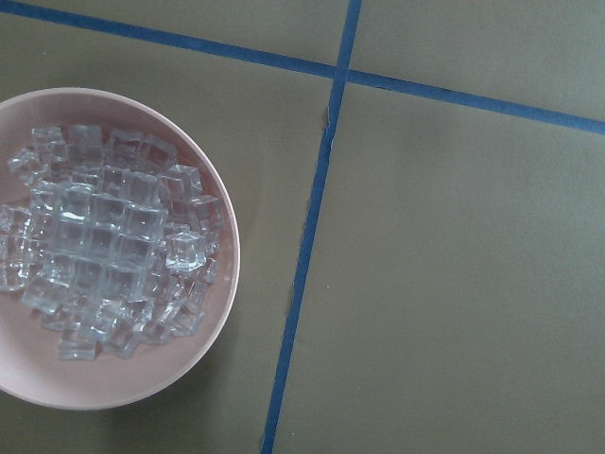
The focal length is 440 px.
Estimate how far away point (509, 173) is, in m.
0.37
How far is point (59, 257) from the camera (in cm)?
31.6
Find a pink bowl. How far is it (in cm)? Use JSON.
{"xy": [106, 382], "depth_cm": 30.6}
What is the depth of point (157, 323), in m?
0.33
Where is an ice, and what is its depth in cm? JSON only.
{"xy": [185, 248], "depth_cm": 31.8}
